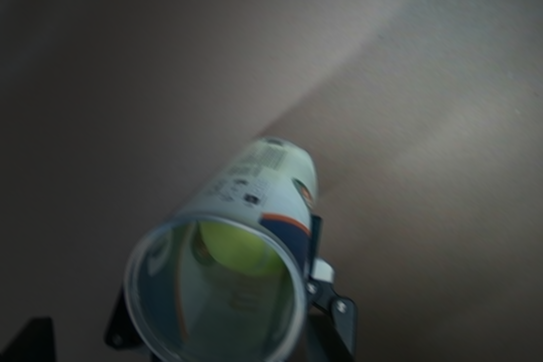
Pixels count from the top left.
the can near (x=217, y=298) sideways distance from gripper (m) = 0.015 to the right
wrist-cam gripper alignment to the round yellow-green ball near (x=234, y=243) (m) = 0.024 to the right and 0.015 up
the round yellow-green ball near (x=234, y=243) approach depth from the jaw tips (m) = 0.054
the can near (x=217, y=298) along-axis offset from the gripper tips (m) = 0.039
